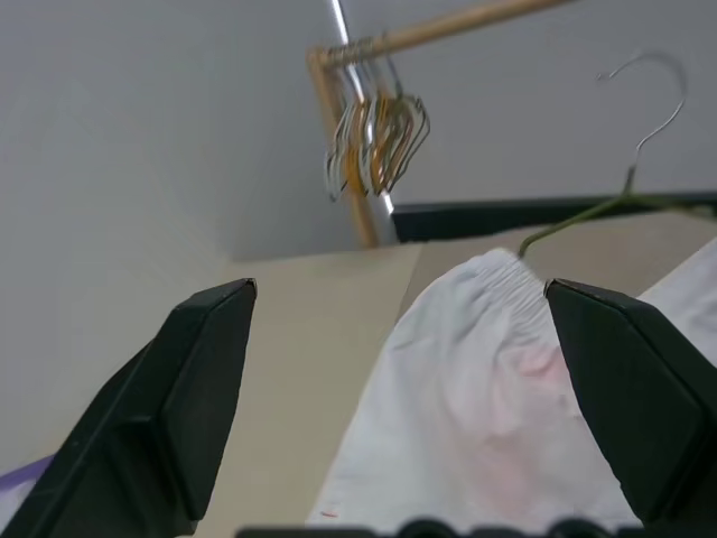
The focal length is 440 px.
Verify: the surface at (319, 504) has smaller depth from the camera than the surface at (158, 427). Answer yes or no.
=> No.
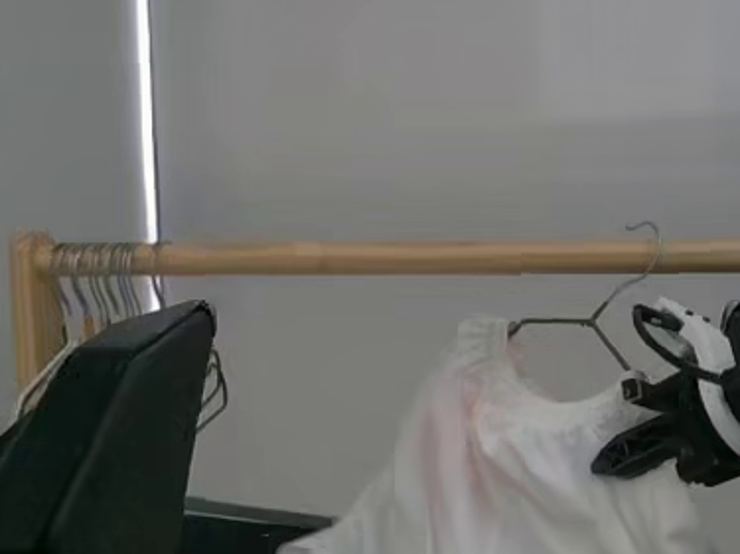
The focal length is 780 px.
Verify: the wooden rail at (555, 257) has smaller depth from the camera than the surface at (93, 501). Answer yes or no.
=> No.
